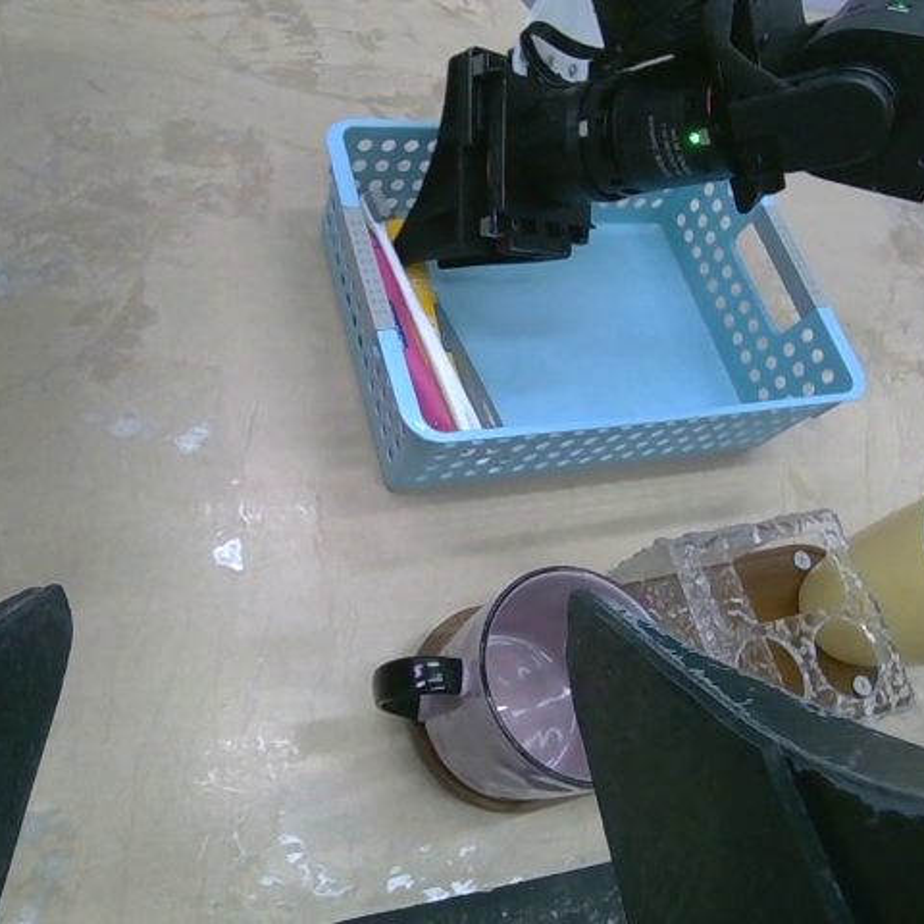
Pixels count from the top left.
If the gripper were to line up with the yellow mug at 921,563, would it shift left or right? Right
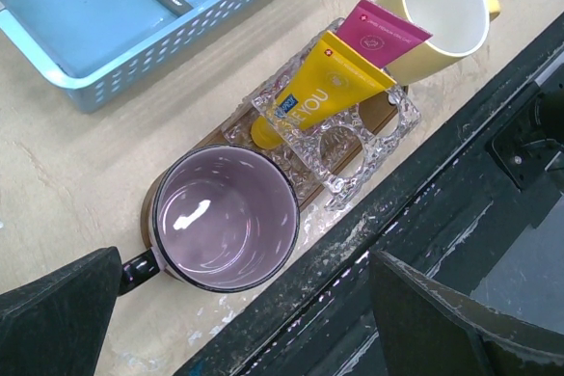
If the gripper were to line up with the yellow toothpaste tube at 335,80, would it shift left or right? Right
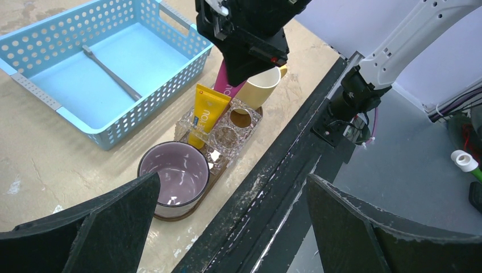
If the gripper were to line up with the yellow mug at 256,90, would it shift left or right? Right
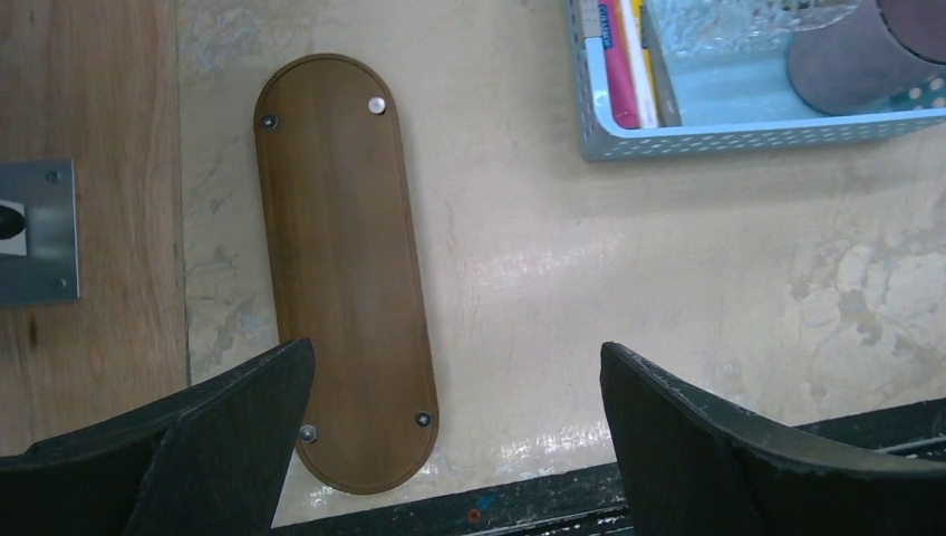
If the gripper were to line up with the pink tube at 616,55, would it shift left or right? Right
